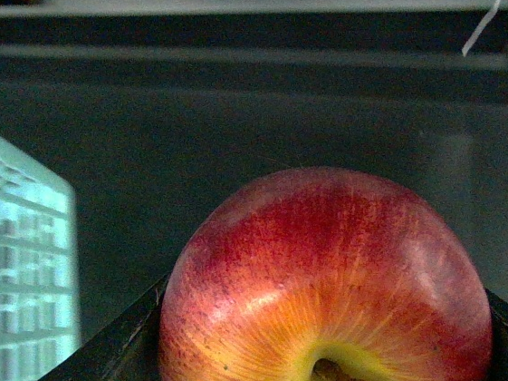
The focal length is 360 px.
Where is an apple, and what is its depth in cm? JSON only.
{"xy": [323, 290], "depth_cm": 6.1}
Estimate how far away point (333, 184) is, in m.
0.070
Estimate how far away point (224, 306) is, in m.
0.062
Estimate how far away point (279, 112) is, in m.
0.571
